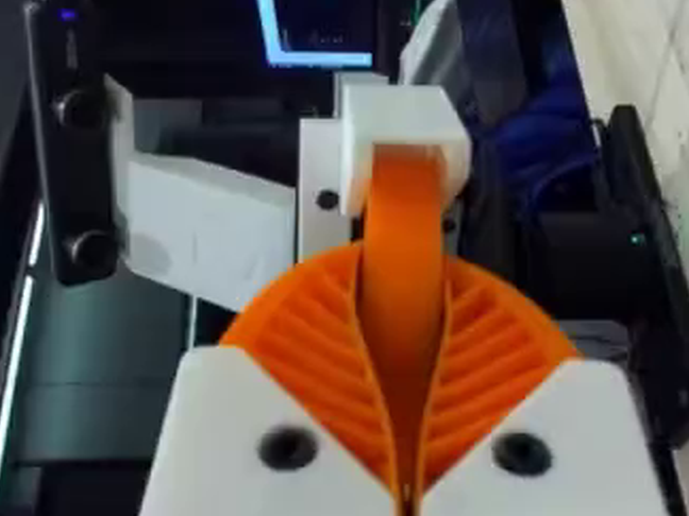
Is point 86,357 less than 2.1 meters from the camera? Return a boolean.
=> False
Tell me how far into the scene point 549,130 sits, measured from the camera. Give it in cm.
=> 130.6 centimeters.
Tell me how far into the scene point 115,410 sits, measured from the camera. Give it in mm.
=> 3378 millimeters.
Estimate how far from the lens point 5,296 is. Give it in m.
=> 2.764 meters.
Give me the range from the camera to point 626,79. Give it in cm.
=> 47.7 centimeters.
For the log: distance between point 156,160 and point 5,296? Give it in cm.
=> 267.0 centimeters.
